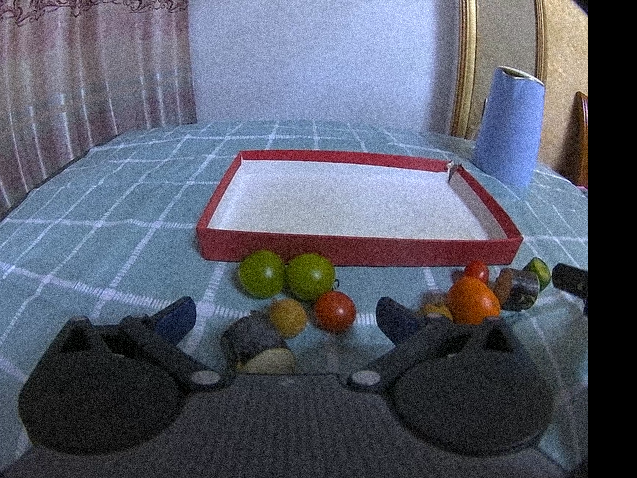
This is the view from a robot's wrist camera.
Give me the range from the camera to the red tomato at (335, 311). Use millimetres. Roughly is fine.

164

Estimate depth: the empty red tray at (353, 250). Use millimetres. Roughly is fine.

210

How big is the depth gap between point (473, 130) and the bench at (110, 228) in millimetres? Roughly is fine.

552

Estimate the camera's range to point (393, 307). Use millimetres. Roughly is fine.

118

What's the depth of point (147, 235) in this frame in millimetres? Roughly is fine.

257

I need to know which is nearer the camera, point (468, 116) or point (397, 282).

point (397, 282)

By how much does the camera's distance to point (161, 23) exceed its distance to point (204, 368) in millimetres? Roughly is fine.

817

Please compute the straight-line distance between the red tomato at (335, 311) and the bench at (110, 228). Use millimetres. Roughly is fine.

258

